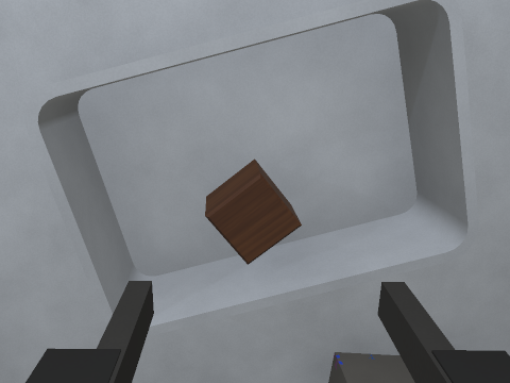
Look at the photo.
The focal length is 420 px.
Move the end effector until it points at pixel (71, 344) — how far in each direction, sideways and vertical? Move 11.4 centimeters left and 10.3 centimeters down to align with pixel (71, 344).
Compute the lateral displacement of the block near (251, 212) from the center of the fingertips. Roughly 0.2 centimeters left.
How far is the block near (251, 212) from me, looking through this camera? Estimated at 20.8 centimeters.
